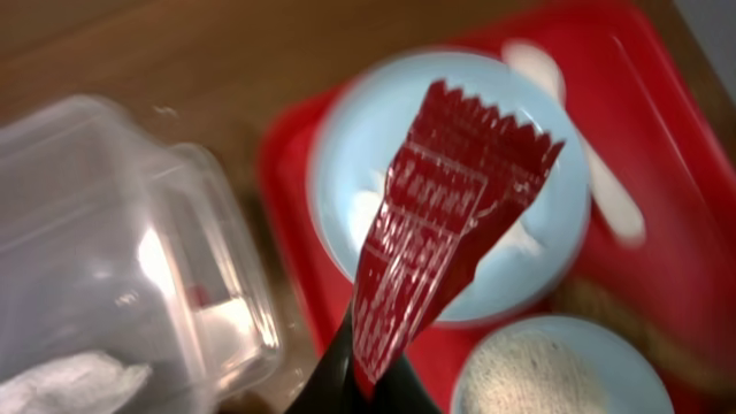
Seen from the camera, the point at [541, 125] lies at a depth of 26 cm.
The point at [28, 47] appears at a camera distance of 32 cm.
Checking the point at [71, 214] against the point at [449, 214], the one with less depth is the point at [449, 214].
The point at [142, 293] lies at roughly 28 cm from the camera.
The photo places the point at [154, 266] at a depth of 28 cm.
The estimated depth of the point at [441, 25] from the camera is 29 cm.
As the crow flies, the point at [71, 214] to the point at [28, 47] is 15 cm.
